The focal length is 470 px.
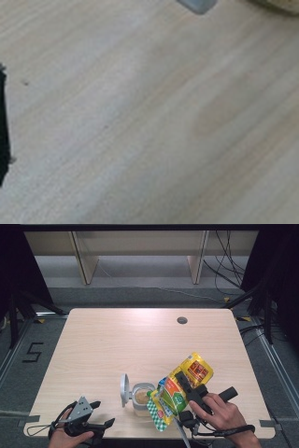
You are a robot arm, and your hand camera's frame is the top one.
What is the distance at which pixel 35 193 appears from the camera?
0.138m

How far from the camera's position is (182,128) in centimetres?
15.2

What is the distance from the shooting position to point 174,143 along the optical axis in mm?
149

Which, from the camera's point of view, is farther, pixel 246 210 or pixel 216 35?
pixel 216 35

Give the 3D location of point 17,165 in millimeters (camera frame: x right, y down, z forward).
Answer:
(-40, 16, 141)

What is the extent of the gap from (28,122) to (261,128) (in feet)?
0.247

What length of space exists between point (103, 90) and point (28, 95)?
0.081ft

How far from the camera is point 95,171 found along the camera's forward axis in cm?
14.2

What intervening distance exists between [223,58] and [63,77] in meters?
0.057

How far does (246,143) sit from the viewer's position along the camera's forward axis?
0.151 m

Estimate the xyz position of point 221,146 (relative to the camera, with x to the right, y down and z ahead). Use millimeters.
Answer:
(23, 11, 150)

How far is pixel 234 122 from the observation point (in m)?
0.154

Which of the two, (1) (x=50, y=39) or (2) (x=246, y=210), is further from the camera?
(1) (x=50, y=39)

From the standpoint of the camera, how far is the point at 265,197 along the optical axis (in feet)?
0.470

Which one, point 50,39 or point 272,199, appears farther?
point 50,39

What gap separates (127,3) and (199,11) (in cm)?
4.2

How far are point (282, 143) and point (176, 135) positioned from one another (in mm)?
35

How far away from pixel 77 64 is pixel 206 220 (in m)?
0.066

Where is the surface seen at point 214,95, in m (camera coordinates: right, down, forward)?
(0.022, -0.006, 0.159)

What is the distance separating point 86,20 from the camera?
17.0 cm

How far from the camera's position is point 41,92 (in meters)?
0.154
